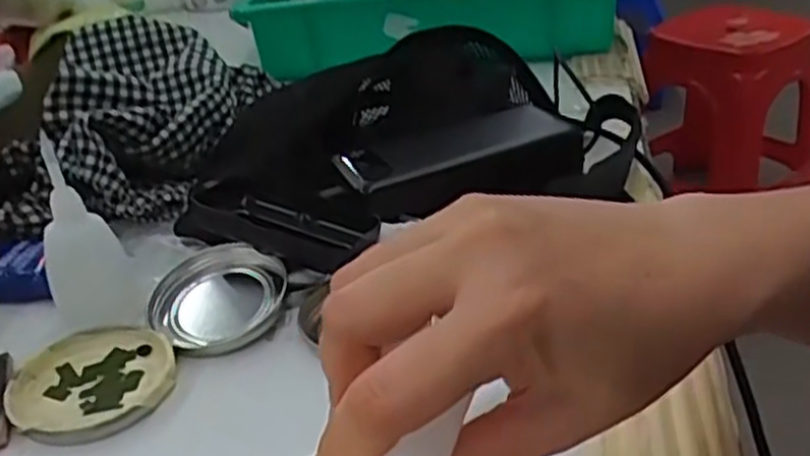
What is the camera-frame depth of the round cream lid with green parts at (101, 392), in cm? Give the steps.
Edges: (4, 407), (176, 364)
Actual size across the view ≈ 8.9 cm
Size in pixels = √((176 - 4)² + (407 - 364)²) = 177 px
Focal length ≈ 810 px
Depth = focal length × actual size / size in pixels = 810 × 8.9 / 177 = 40.7 cm
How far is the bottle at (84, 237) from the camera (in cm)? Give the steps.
Edges: (42, 131), (108, 326)
Actual size across the view ≈ 11.2 cm
Size in pixels = √((108 - 42)² + (326 - 131)²) = 206 px
Depth = focal length × actual size / size in pixels = 810 × 11.2 / 206 = 44.0 cm
